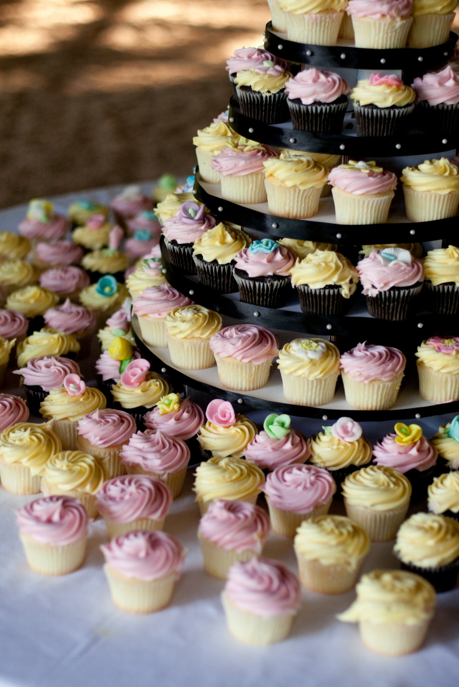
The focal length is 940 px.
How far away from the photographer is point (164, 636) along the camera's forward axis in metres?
1.93

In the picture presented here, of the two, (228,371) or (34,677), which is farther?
(228,371)

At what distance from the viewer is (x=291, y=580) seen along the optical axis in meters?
1.93

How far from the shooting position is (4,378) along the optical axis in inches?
115

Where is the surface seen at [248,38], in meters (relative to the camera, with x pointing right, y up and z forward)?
(0.18, 2.85, 8.85)

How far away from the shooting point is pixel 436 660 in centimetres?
187

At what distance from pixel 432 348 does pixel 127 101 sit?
235 inches

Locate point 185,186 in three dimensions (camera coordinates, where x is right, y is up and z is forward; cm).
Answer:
(-14, 49, 297)

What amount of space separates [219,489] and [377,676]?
57 cm

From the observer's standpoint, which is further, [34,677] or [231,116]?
[231,116]

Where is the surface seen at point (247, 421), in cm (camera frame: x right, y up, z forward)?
(5, -20, 241)

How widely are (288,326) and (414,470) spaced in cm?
47

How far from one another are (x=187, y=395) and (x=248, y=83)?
0.87 meters

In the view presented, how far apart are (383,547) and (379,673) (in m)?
0.42

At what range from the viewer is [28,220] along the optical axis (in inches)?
152

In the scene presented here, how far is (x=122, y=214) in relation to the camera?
4.07 metres

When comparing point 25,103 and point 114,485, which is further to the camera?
point 25,103

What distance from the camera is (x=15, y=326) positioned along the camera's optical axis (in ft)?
9.89

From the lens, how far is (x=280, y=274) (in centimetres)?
237

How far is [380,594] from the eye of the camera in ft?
6.09

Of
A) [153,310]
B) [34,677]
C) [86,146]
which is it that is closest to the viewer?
[34,677]

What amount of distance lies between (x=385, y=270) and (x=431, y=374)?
285mm

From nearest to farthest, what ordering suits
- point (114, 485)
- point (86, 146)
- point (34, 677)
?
point (34, 677) < point (114, 485) < point (86, 146)
